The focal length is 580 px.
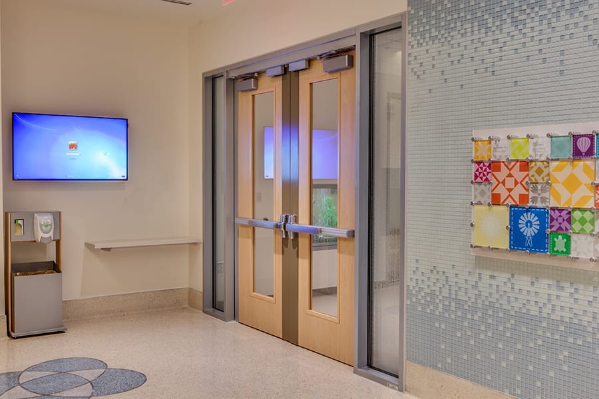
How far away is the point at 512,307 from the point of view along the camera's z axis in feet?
9.94

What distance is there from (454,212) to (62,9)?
4.17 m

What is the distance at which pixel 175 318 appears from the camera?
5.67m

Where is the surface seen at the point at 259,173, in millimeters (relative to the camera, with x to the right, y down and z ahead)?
(-356, -236, 5215)

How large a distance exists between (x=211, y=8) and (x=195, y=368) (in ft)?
10.6

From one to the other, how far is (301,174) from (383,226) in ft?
3.17

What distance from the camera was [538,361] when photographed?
2.93 meters

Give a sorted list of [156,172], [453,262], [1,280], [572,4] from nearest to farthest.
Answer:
[572,4] → [453,262] → [1,280] → [156,172]

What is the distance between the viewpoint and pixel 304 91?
15.1 ft

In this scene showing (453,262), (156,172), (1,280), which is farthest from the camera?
(156,172)

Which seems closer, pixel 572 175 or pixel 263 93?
pixel 572 175

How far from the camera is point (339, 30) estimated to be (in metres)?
4.13

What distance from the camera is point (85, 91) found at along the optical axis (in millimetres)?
5570

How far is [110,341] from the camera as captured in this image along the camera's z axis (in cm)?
485

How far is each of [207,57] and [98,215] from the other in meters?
1.89

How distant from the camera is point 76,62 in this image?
550cm

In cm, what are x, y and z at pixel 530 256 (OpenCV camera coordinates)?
(117, 29, 294)

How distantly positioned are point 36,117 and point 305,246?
2.71m

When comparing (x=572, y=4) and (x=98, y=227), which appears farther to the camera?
(x=98, y=227)

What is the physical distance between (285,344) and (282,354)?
0.89 ft

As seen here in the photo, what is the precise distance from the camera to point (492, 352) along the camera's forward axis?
123 inches

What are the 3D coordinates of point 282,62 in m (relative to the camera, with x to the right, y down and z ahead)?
(-0.14, -1.13, 4.78)

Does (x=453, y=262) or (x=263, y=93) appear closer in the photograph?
(x=453, y=262)
